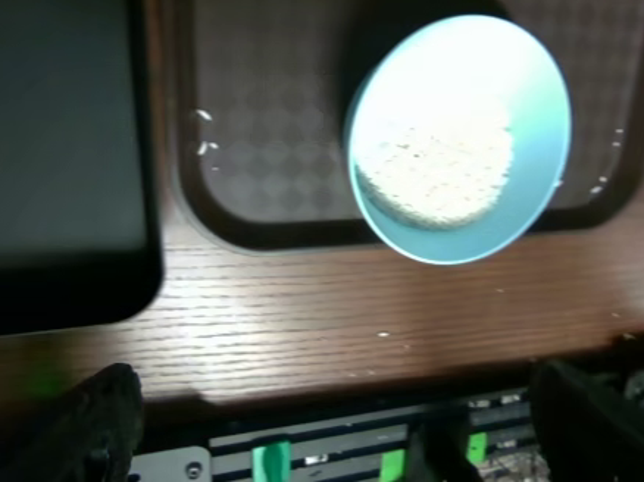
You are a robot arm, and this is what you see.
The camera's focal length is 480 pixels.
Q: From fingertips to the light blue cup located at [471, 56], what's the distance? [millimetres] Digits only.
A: 210
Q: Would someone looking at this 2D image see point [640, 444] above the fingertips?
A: no
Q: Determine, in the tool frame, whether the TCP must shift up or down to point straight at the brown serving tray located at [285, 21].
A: up
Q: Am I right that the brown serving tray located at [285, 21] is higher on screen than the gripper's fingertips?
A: yes
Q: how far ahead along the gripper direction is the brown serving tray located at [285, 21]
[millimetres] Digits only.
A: 182
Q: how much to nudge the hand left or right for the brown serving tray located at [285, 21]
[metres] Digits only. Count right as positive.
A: -0.023
